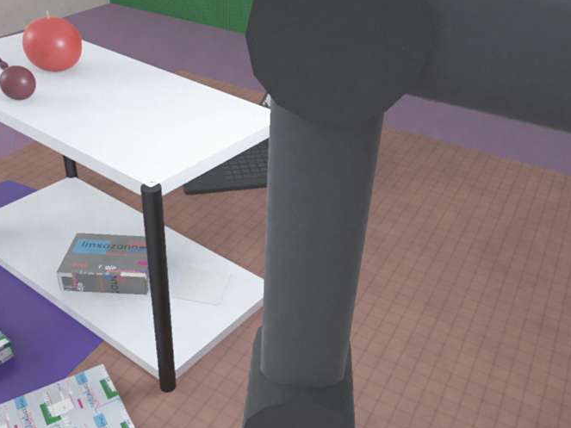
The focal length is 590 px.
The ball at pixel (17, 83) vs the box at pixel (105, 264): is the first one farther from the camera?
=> no
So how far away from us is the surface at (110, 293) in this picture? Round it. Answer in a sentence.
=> The depth is 89 cm.
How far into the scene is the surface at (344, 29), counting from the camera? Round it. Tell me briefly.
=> Depth: 34 cm.
